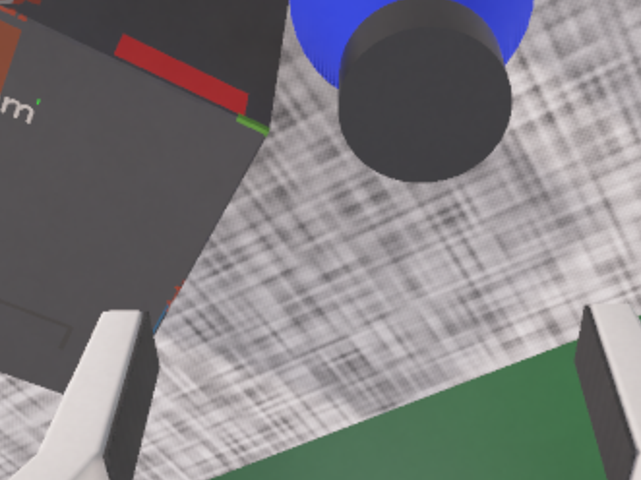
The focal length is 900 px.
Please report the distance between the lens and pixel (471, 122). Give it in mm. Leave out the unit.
157
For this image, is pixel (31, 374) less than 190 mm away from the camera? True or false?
False.
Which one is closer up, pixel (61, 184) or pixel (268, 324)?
pixel (61, 184)
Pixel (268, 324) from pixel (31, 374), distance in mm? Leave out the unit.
133
